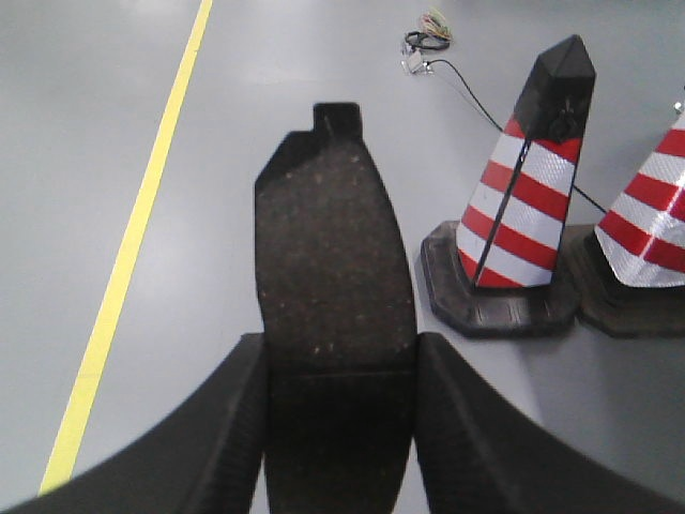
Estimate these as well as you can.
the point at (676, 161) distance from lens (feet):
3.7
distance from the point at (676, 161) to the point at (578, 349) (feet):
1.6
the point at (474, 17) distance from lens (feet):
8.2
point-to-point distance the point at (130, 292)–the point at (499, 162) (feet):
3.2
the point at (110, 81) depth from viewpoint (feet):
6.9
measured depth of the point at (578, 349) (feet):
4.2
